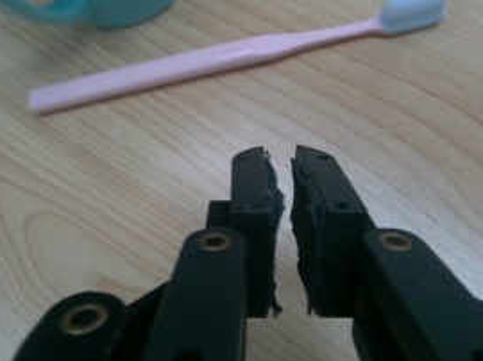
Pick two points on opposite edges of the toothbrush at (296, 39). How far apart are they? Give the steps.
Actual span: about 18.4 cm
Opposite edges: (32, 110), (443, 0)
Span in the image = sqrt((443 - 32)^2 + (110 - 0)^2) = 425 px
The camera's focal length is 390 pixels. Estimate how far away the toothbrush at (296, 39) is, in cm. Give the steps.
Depth = focal length * actual span / span in the image = 390 * 18.4 / 425 = 16.9 cm
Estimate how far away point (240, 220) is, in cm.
7.5
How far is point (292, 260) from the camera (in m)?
0.134
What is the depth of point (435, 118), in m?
0.152
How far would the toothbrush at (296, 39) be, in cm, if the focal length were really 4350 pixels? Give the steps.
Depth = focal length * actual span / span in the image = 4350 * 18.4 / 425 = 188.3 cm
